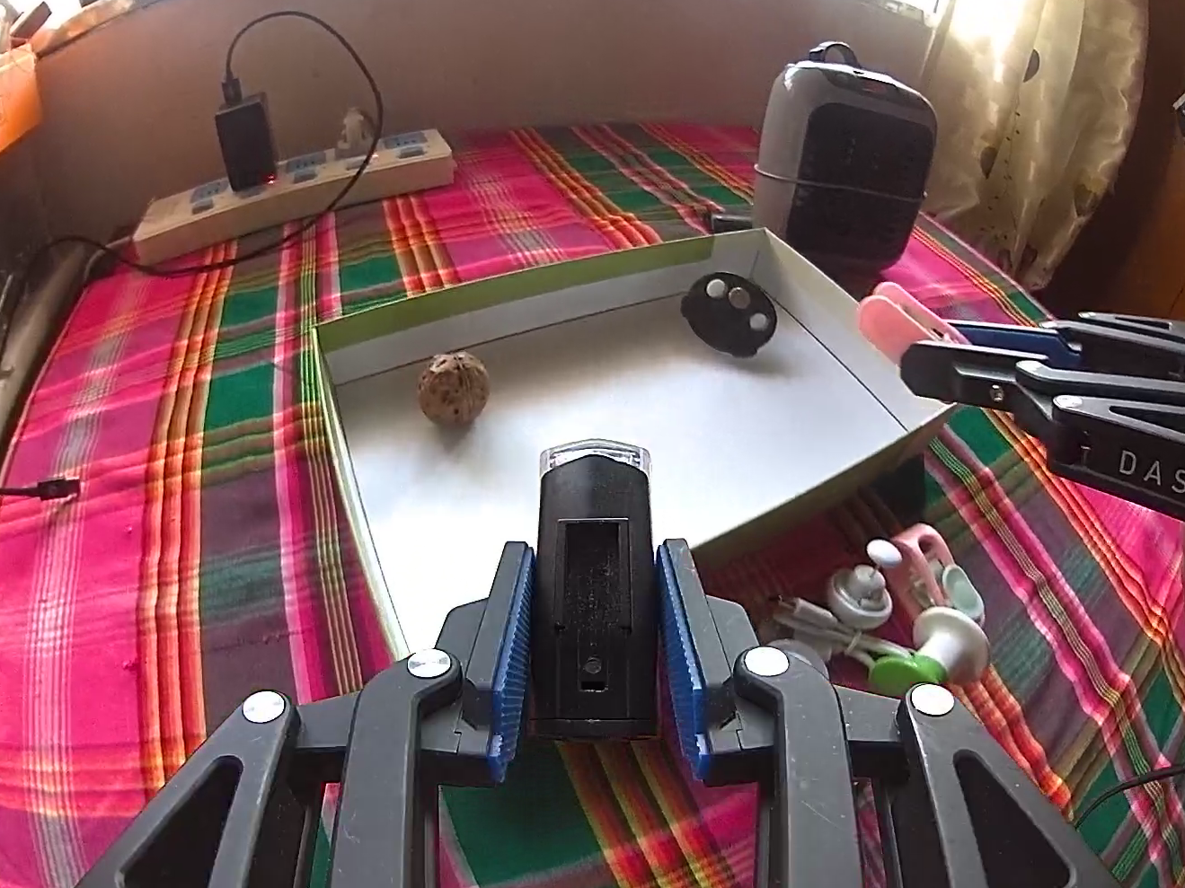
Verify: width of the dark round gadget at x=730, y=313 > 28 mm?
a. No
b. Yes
b.
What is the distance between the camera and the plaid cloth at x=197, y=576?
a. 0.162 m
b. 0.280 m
a.
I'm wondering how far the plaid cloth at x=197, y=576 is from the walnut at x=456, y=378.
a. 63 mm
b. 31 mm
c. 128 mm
c.
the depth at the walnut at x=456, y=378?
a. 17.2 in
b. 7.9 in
b.
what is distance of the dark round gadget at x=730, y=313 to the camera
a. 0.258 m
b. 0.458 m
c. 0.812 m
a.
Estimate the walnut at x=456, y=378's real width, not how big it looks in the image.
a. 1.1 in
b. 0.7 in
a.
